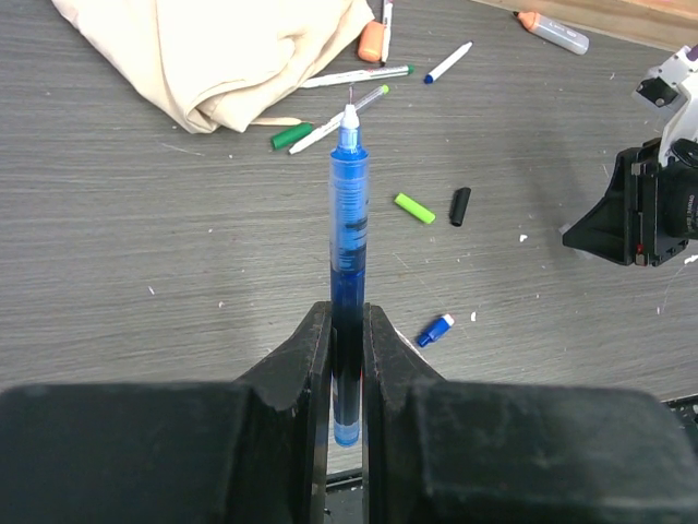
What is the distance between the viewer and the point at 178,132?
38.3 cm

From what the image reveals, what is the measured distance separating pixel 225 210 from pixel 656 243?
36.1 cm

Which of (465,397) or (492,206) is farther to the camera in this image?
(492,206)

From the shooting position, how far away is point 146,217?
0.361m

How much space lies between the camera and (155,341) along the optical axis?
344mm

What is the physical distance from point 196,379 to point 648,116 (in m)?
0.612

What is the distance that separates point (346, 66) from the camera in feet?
1.447

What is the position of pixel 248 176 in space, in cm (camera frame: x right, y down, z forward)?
(-9.3, -8.0, 39.1)

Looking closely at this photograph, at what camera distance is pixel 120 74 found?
38.1 centimetres

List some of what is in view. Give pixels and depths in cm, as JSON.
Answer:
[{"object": "blue-and-white cap", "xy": [436, 331], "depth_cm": 39.2}, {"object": "crumpled beige cloth", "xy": [219, 56], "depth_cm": 35.3}, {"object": "black cap", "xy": [460, 206], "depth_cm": 43.0}, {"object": "lime green cap", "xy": [413, 209], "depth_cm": 41.4}, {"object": "translucent blue plastic pen", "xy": [349, 197], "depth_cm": 10.0}]

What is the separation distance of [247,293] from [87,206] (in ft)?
0.489

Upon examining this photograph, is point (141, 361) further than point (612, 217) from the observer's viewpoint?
No

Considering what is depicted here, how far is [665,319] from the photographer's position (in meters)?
0.478

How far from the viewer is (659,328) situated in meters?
0.473

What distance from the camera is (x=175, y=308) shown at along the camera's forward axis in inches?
13.88

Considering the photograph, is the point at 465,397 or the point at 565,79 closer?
the point at 465,397

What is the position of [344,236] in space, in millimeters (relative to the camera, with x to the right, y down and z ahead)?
(-1, -7, 107)

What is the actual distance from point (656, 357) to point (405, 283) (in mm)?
301
